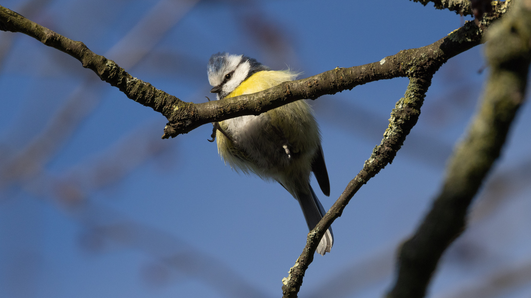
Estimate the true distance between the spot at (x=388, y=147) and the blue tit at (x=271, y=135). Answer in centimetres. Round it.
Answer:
Close to 9 cm.
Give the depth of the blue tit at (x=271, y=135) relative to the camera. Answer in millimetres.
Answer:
Approximately 232 mm.
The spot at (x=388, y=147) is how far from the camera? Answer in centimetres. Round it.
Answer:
15 cm or so.
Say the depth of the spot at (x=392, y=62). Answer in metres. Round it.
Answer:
Estimated at 0.15 m.
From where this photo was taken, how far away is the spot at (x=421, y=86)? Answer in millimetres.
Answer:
Estimated at 148 mm.
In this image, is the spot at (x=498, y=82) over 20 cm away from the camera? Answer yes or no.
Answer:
No.
